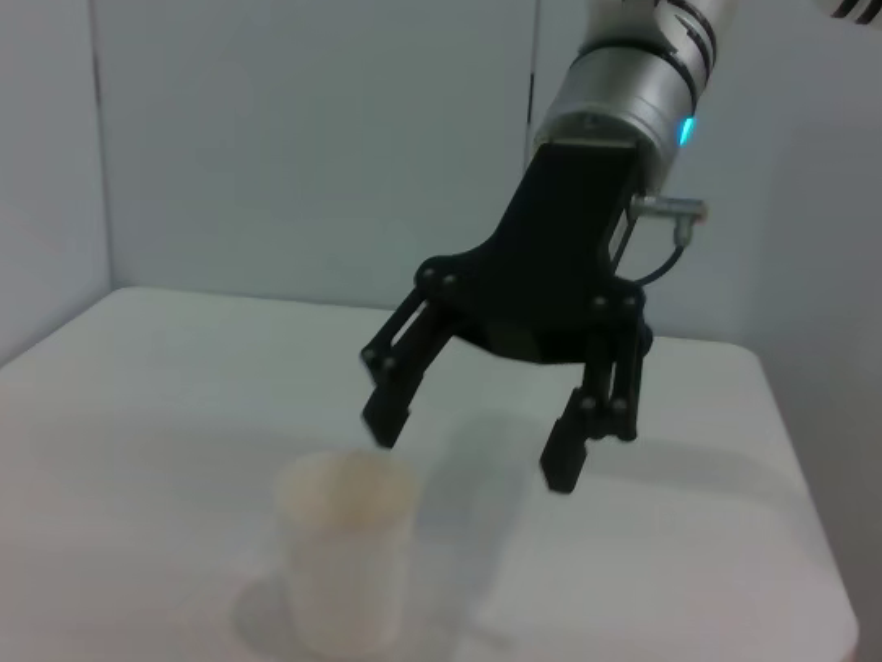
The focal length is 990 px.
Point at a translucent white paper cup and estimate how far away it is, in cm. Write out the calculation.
Location: (344, 547)
Edges: (283, 553), (407, 553)
Apparent size = 407 - 283 = 124 px
Physical size ≈ 5.8 cm
Depth = focal length · physical size / apparent size = 990 · 5.8 / 124 = 46.3 cm
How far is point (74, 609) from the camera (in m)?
0.507
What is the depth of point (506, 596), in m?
0.530
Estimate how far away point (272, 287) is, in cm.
94.6
